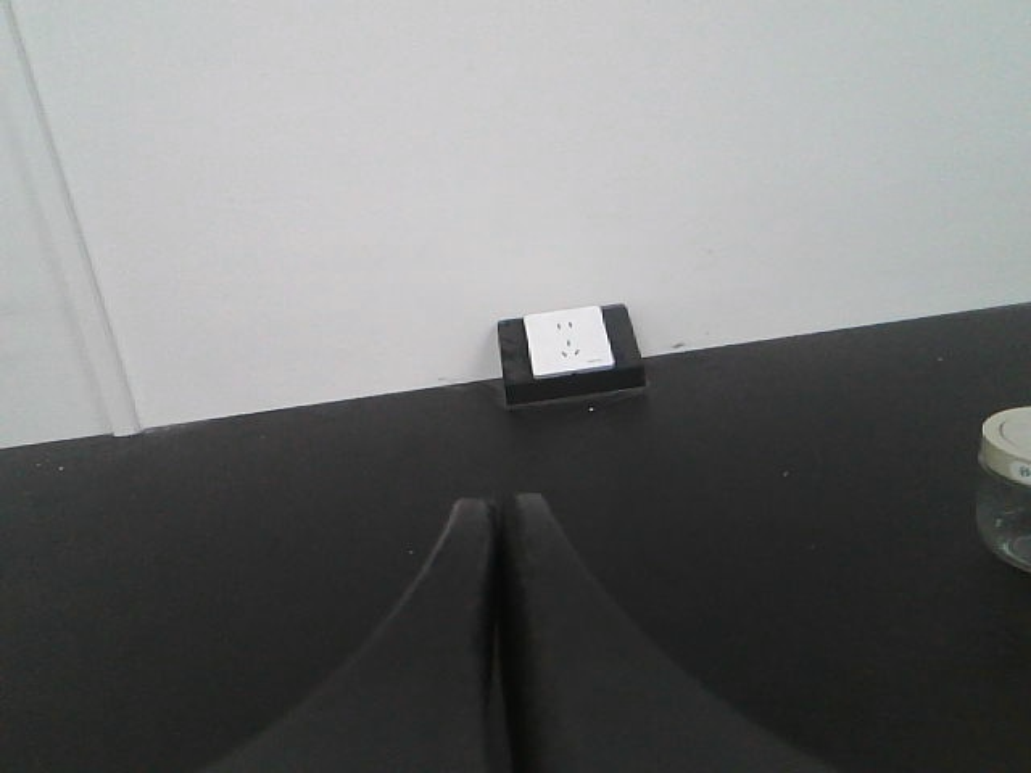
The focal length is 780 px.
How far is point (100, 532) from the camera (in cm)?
67.1
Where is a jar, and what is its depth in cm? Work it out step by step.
Position in the image: (1007, 485)
Opposite edges: (1002, 411), (1002, 561)
Span in pixels = 561 - 411 = 150 px
True span: about 8.9 cm
Depth = focal length * true span / span in pixels = 780 * 8.9 / 150 = 46.3 cm
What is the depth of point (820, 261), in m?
0.87
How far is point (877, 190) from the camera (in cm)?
85.0
